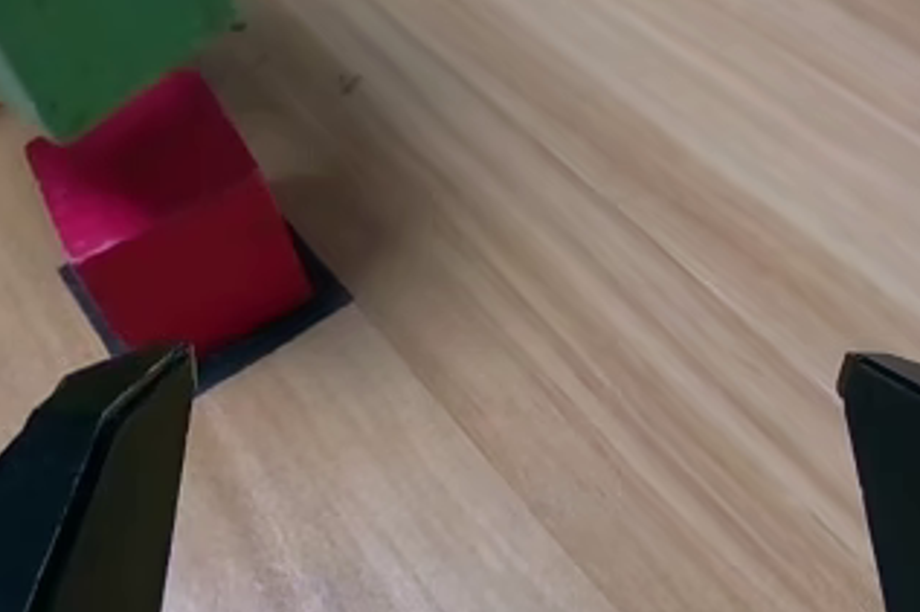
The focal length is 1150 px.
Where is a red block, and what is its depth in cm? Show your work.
Position in the image: (158, 201)
Edge pixels: (77, 269), (262, 177)
Size in the image = √((262 − 77)² + (269 − 177)²) = 207 px
True size ≈ 3.8 cm
Depth = focal length × true size ÷ size in the image = 1150 × 3.8 ÷ 207 = 21.1 cm
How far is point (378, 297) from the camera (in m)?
0.24
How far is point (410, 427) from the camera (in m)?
0.22
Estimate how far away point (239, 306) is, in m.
0.24
